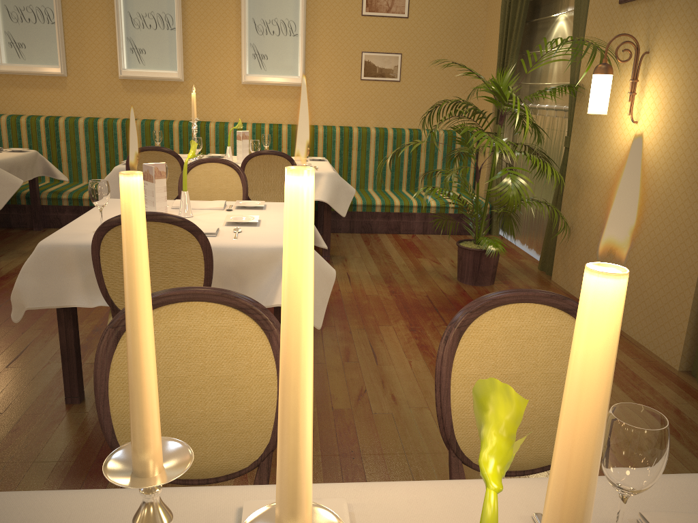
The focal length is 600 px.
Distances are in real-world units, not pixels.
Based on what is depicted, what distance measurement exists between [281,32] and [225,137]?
1.26m

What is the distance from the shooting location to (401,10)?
6.41 meters

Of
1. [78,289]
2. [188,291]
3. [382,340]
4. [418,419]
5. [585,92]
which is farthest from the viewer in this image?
[585,92]

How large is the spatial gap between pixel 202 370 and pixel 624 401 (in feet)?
7.66

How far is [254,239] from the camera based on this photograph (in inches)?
104

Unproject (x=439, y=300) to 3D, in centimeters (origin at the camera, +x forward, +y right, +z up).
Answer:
(426, 64, -28)

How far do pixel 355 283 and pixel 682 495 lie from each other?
358 cm

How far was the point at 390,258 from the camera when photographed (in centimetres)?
530

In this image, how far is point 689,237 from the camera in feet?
10.6

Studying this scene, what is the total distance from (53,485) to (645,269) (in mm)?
3263

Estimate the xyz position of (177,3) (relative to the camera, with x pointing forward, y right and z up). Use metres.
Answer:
(6.10, -1.73, 2.61)

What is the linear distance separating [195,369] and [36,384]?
192 centimetres

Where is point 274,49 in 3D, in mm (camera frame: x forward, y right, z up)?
(6458, -797, 2268)

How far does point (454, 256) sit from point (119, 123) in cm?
370

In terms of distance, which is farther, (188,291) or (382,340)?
(382,340)

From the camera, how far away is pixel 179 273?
2.28 meters

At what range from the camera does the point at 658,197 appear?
137 inches

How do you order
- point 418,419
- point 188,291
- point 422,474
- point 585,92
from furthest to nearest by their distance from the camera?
point 585,92 > point 418,419 > point 422,474 > point 188,291

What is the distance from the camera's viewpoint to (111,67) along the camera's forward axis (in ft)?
20.6

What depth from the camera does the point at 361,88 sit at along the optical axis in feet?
21.6

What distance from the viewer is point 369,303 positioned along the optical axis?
163 inches

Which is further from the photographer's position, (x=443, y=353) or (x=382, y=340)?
(x=382, y=340)

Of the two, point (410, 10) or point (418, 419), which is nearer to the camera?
point (418, 419)
